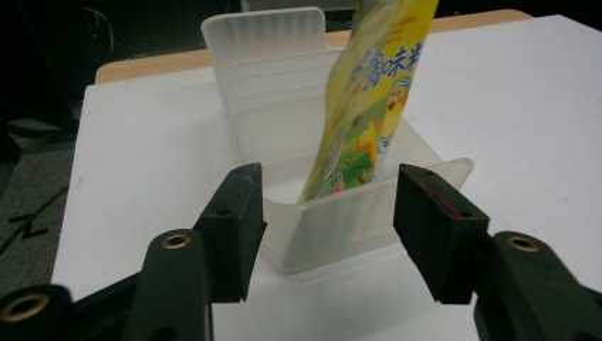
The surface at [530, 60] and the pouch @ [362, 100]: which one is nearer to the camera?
The nearer one is the pouch @ [362, 100].

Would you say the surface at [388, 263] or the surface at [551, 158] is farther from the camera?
Probably the surface at [551, 158].

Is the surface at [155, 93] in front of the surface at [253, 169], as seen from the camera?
no

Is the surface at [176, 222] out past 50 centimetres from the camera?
no

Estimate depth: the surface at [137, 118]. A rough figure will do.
Close to 33 centimetres.

